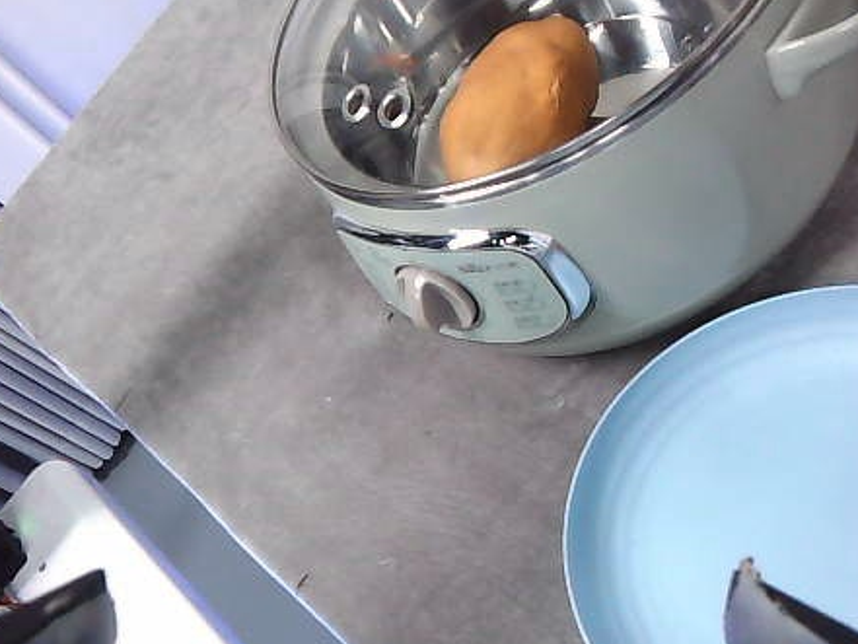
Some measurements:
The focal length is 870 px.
To face the steamer seen at (604, 191) head-on, the hand should translate 66 mm right and 35 mm up.
The plate seen at (837, 526) lies roughly 257 mm from the fingertips.
The forward offset of the steamer seen at (604, 191) from the gripper's fingertips along the gripper's pointing direction is 214 mm.
